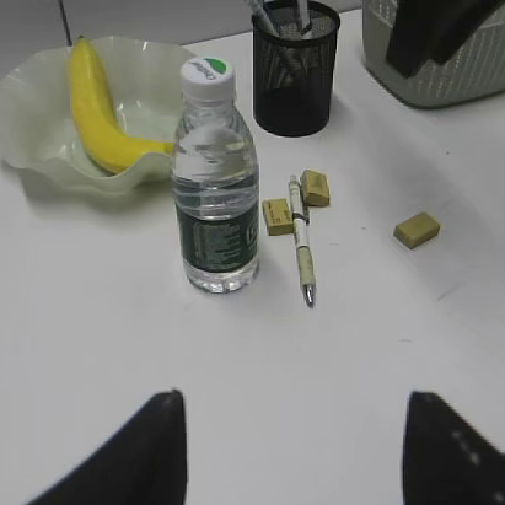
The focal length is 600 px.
The distance between the camera and the white cap comes out to 34.2 cm.
The real width of the bottle is roughly 5.5 cm.
The white cap is roughly 3.0 cm across.
For the grey pen at (x=295, y=191) versus the bottle, closer to the camera is the bottle.
The real-world distance between the grey pen at (x=295, y=191) and the white cap at (x=208, y=76) is approximately 19.7 cm.
